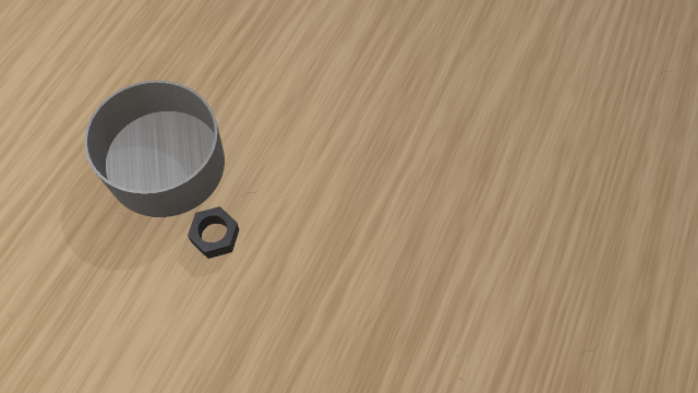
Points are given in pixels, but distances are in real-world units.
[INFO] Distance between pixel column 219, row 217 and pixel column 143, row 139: 2.3 inches
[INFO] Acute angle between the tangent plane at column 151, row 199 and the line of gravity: 0 deg
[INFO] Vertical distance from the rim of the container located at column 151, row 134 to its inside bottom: 0.9 inches
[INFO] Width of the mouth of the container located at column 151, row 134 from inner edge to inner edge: 2.1 inches
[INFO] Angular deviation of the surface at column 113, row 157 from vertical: 90 deg
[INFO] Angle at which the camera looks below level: 66 deg
